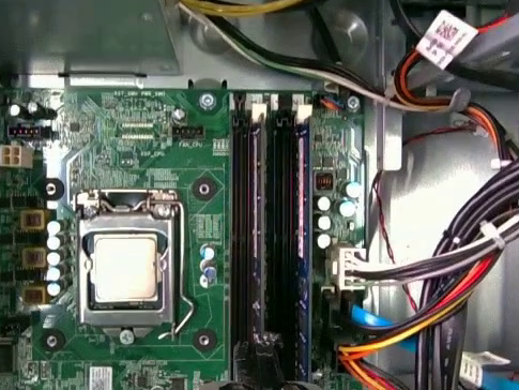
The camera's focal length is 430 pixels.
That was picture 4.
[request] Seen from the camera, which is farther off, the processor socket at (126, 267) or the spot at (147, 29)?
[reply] The processor socket at (126, 267) sits farther back.
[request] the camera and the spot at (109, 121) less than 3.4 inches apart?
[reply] No
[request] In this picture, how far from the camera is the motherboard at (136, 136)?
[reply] It's 8.1 inches away.
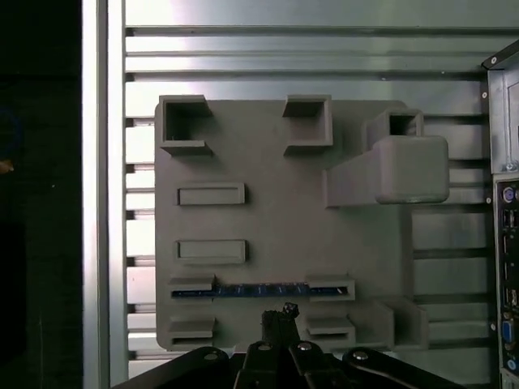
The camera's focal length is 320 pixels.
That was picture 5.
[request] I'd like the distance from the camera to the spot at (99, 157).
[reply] Approximately 10.8 inches.
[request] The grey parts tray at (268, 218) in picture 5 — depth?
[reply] It's about 10.6 inches away.
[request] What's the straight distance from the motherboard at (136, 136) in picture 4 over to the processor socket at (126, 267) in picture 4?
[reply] It's about 2.5 inches.
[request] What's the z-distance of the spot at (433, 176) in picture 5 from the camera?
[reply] It's about 5.3 inches away.
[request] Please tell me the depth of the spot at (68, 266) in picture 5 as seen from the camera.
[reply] 41.7 inches or so.
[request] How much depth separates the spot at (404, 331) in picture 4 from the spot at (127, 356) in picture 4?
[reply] About 1.3 inches further away.
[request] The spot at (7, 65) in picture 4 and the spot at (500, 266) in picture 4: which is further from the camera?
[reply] The spot at (500, 266) in picture 4 is more distant.
